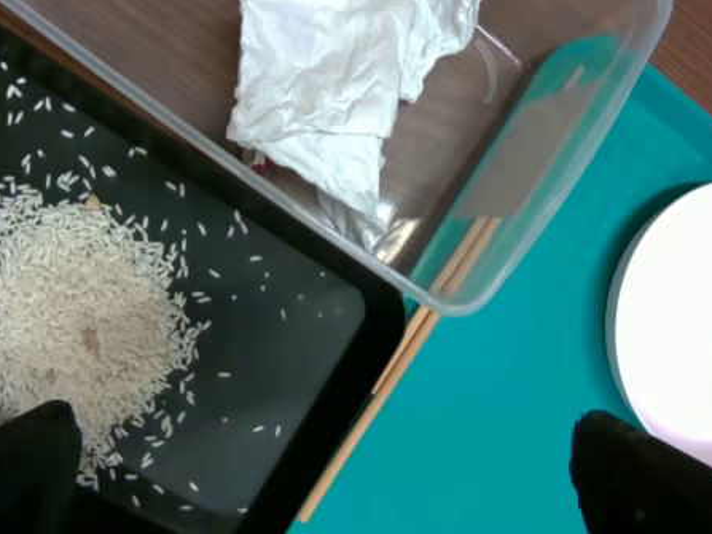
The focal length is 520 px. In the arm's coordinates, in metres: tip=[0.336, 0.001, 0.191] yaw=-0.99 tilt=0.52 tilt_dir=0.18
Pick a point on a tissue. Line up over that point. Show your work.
Tissue: at (352, 23)
Spot straight below the gripper: (251, 314)
Gap right in the image: about 0.043 m
Gap up in the image: about 0.145 m
Image right, in the arm's axes = (cos(yaw), sin(yaw)) = (cos(-0.99), sin(-0.99)) = (0.549, -0.836)
Image up, in the arm's axes = (-sin(yaw), cos(yaw)) = (0.836, 0.549)
Move = gap right * image right + gap up * image up = 0.043 * (0.549, -0.836) + 0.145 * (0.836, 0.549) = (0.145, 0.044) m
Goal = tip + move = (0.336, 0.001) + (0.145, 0.044) = (0.481, 0.045) m
Distance to move = sqrt(0.145^2 + 0.044^2) = 0.152 m
Lined up already (within 0.02 m)? 0.152 >= 0.02, so no
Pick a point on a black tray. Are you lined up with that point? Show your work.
Black tray: at (303, 361)
Spot straight below the gripper: (251, 314)
Gap right in the image: about 0.029 m
Gap up in the image: about -0.026 m
Image right, in the arm's axes = (cos(yaw), sin(yaw)) = (cos(-0.99), sin(-0.99)) = (0.549, -0.836)
Image up, in the arm's axes = (-sin(yaw), cos(yaw)) = (0.836, 0.549)
Move = gap right * image right + gap up * image up = 0.029 * (0.549, -0.836) + (-0.026) * (0.836, 0.549) = (-0.006, -0.039) m
Goal = tip + move = (0.336, 0.001) + (-0.006, -0.039) = (0.330, -0.038) m
Distance to move = sqrt((-0.006)^2 + (-0.039)^2) = 0.039 m
Lined up (within 0.02 m)? 0.039 >= 0.02, so no
